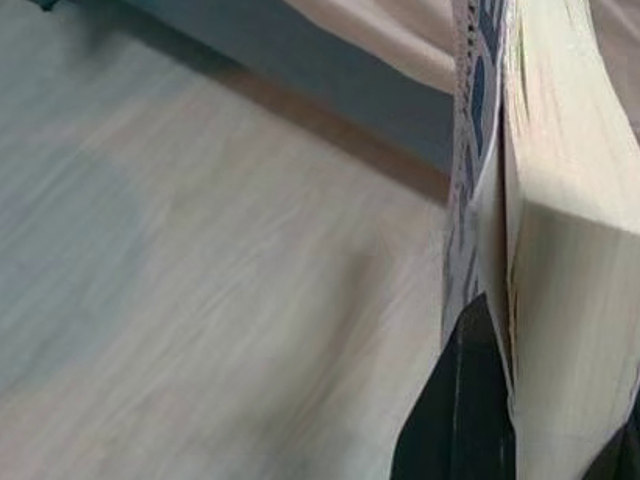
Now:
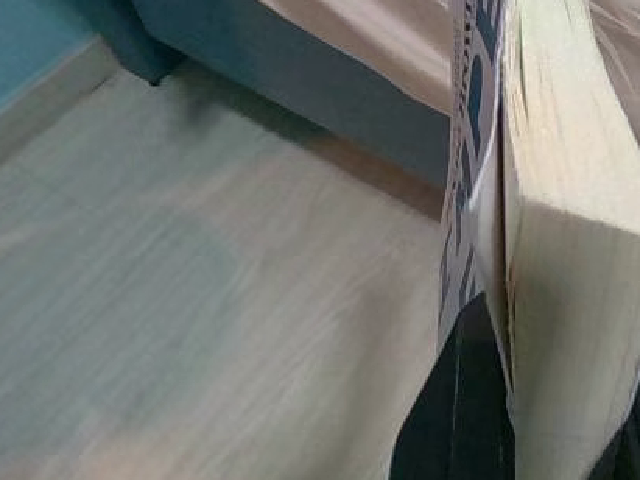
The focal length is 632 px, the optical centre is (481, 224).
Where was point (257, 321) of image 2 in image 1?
[170, 264]
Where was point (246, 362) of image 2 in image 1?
[159, 306]
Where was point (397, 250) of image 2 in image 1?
[318, 189]
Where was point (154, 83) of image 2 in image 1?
[46, 7]
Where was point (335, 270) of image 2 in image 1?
[252, 210]
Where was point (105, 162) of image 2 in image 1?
out of view
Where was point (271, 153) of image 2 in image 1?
[182, 87]
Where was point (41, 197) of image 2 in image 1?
out of view
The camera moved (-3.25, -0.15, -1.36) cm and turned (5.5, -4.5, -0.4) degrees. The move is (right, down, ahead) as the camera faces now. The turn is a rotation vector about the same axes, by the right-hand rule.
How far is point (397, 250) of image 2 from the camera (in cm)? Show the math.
In image 1: (318, 189)
Lens distortion: small
Without the rotation = (318, 189) rotated by (-5.5, 4.5, 0.4) degrees = (370, 249)
Shift in x = 370 - 397 = -27 px
Pixels from centre = 370 - 481 = -111 px
Depth = (focal length * move right - pixels from centre * move ahead) / shift = (632 * (-3.25) - (-111) * (-1.36)) / (-27) = (-2054 - 150.96) / (-27) = -2204.96 / (-27) = 81.7 cm
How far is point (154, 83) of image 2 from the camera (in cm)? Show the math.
In image 1: (46, 7)
Lens distortion: small
Without the rotation = (46, 7) rotated by (-5.5, 4.5, 0.4) degrees = (127, 79)
Shift in x = 127 - 154 = -27 px
Pixels from centre = 127 - 481 = -354 px
Depth = (focal length * move right - pixels from centre * move ahead) / shift = (632 * (-3.25) - (-354) * (-1.36)) / (-27) = (-2054 - 481.44) / (-27) = -2535.44 / (-27) = 93.9 cm
